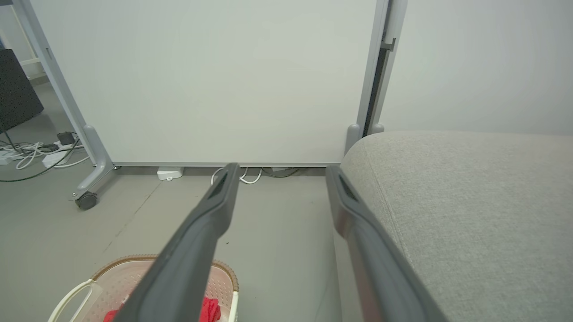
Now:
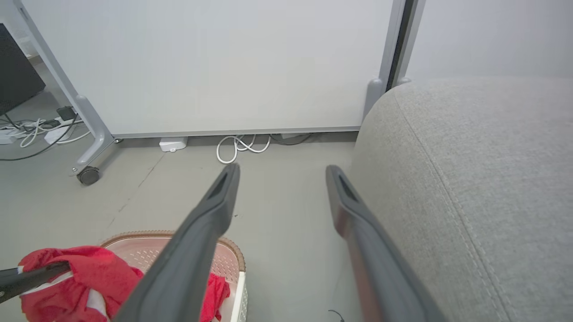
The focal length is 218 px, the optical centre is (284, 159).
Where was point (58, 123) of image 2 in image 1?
[57, 147]
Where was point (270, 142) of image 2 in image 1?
[261, 174]
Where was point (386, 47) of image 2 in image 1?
[362, 99]
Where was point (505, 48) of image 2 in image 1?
[460, 102]
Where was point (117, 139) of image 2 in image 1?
[116, 166]
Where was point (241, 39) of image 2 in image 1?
[241, 87]
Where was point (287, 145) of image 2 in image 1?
[277, 177]
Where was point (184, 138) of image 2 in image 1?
[181, 168]
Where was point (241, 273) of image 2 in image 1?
[235, 293]
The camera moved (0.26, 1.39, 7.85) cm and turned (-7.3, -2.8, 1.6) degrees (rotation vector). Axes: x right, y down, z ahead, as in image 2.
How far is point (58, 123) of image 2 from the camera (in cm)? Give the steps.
Same point in image 1: (57, 147)
Lens distortion: too large to triangulate
Depth by eye: about 103.4 cm
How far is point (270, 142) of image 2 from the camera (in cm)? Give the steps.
Same point in image 1: (261, 174)
Lens distortion: small
Corrected for the turn = (261, 174) rotated by (7.3, 2.8, -1.6) degrees = (272, 147)
Parallax in y = 147 - 142 = 5 px, too small to triangulate
Depth by eye: about 83.0 cm
